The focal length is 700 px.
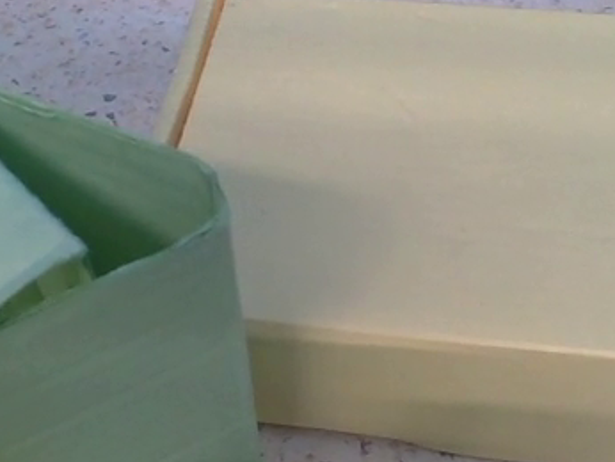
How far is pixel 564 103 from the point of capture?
16.4 cm

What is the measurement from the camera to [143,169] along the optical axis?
7.5 centimetres

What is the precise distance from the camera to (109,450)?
8.8cm

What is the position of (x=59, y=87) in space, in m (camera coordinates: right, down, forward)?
(-0.083, -0.048, 0.230)

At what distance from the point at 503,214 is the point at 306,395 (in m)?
0.054

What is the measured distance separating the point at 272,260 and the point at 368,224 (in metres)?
0.021

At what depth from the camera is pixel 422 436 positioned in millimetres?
149

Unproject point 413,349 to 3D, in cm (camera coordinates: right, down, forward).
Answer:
(1.9, 2.2, 12.7)

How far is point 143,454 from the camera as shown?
93mm

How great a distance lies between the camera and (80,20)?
253 mm

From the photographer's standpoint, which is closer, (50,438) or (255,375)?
(50,438)

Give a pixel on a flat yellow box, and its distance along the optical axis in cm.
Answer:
[484,194], 14.7 cm

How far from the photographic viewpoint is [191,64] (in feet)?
0.564

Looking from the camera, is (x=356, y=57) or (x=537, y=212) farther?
(x=356, y=57)

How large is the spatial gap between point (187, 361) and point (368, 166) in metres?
0.079

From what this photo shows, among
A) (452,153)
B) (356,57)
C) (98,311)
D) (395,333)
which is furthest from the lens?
(356,57)

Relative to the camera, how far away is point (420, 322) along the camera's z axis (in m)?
0.128

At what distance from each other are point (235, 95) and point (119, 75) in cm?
8.5
